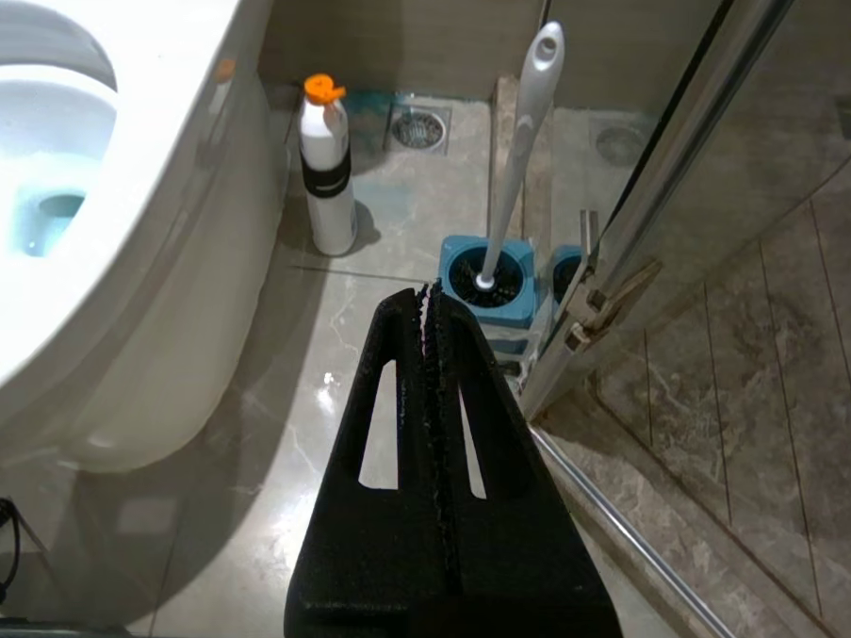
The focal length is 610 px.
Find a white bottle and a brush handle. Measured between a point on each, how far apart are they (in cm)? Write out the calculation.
White bottle: at (322, 114), depth: about 65.2 cm
Brush handle: at (544, 57), depth: about 41.6 cm
Offset across the image: about 17.5 cm
Depth offset = 65.2 - 41.6 = 23.6 cm
Straight-line distance = sqrt(offset across the image^2 + depth offset^2) = sqrt(17.5^2 + 23.6^2) = 29.4 cm
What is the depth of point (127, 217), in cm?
39.9
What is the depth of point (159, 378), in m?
0.63
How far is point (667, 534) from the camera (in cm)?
64.5
